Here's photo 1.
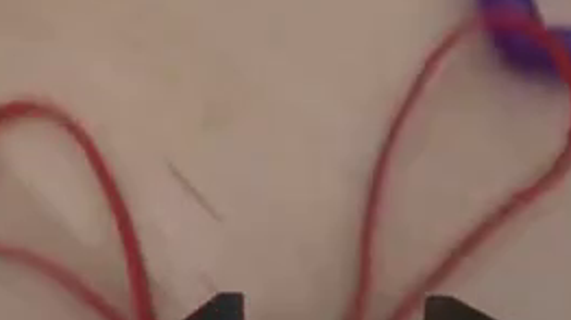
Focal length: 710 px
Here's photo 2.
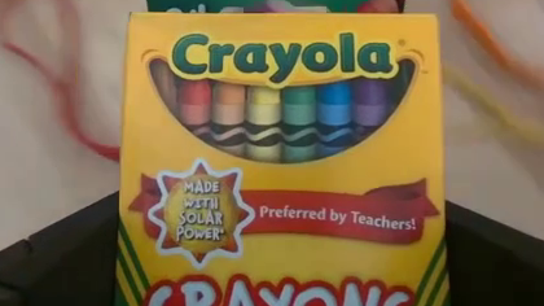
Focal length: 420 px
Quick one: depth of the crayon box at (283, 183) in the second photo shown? ~8.6 cm
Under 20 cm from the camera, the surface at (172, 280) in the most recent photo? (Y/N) Y
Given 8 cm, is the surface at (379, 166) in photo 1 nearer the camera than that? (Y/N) N
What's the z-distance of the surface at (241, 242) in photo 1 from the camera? ~12.7 cm
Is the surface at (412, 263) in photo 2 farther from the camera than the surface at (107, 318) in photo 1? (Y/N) N
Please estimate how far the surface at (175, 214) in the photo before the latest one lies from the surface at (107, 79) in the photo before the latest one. ~3.0 cm
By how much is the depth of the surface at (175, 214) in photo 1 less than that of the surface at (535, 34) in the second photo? 2.9 cm
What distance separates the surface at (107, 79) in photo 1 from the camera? ~13.8 cm
